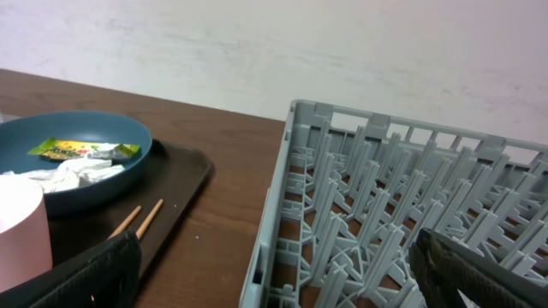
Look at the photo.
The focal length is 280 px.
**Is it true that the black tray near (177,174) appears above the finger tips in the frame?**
Yes.

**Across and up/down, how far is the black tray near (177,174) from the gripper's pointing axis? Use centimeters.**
left by 13.7, down by 12.3

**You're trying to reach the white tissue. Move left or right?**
left

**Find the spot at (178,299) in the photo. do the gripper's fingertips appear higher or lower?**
Higher.

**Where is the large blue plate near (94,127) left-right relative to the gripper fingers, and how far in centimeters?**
left by 26.8

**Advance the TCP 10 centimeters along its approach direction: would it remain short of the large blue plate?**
Yes.

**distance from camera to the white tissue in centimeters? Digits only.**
33.1

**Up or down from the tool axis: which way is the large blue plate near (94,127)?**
down

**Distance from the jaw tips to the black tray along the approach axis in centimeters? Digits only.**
27.9

